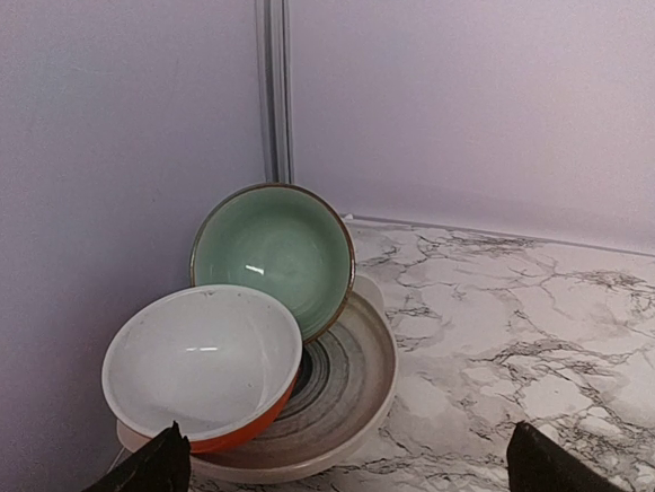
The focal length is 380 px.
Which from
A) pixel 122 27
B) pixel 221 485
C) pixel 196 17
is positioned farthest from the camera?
pixel 196 17

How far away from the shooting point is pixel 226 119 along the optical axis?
1.222 feet

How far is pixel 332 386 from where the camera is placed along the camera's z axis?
24.3cm

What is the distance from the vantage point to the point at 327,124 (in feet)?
1.498

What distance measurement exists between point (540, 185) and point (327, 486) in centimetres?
41.2

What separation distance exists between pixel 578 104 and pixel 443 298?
0.944 feet

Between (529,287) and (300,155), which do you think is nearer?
(529,287)

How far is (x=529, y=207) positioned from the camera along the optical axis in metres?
0.435

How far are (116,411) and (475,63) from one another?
1.483 ft

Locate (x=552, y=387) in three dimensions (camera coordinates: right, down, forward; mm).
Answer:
(168, 106, 236)

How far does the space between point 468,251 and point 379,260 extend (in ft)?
0.342

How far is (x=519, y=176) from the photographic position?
42.2cm

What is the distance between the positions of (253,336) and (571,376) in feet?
0.793

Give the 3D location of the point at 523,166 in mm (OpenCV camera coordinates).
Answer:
(238, -98, 414)

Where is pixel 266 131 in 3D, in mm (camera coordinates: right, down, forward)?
(-76, -142, 455)

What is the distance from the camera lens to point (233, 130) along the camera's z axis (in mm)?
391

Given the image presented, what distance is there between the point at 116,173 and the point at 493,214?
421 mm

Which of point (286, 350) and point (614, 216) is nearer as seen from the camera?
point (286, 350)

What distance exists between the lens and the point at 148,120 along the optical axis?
261 mm

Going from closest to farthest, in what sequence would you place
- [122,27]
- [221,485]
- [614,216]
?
[221,485] → [122,27] → [614,216]

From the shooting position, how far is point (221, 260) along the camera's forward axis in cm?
28.1

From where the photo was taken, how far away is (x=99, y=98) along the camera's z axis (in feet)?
0.685

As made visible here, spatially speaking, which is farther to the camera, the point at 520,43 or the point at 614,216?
the point at 614,216
